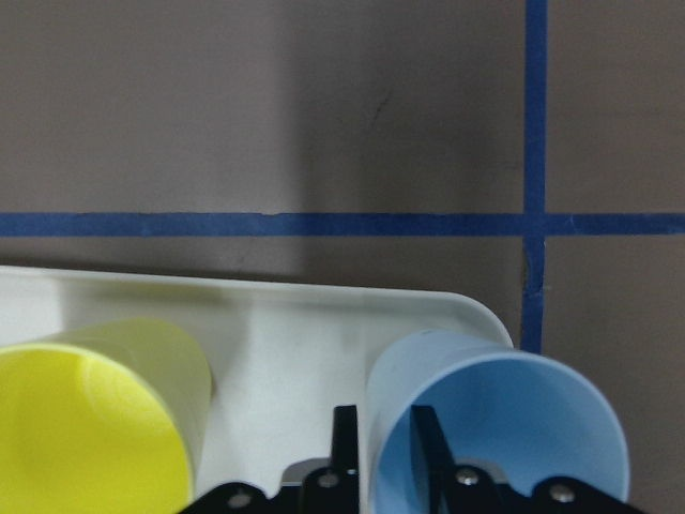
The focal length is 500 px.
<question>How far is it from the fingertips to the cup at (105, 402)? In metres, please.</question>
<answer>0.118m</answer>
